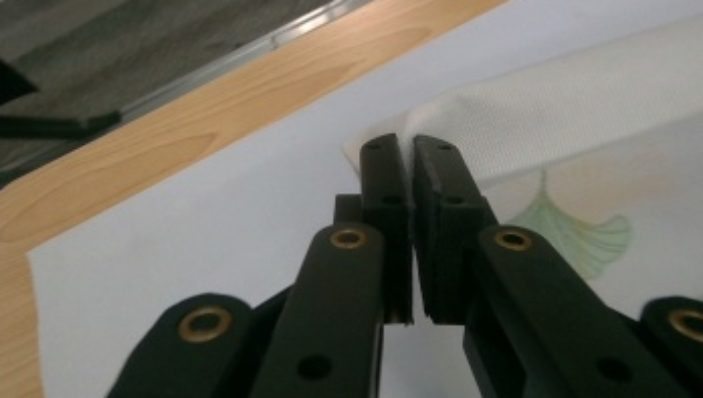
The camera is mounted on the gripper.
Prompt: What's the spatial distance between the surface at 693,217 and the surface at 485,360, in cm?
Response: About 15.3 centimeters.

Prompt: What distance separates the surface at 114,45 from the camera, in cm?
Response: About 127.4 centimeters.

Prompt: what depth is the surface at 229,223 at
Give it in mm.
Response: About 217 millimeters.

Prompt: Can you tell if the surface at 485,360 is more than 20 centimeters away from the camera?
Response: No.

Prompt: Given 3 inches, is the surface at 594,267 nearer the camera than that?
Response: No.

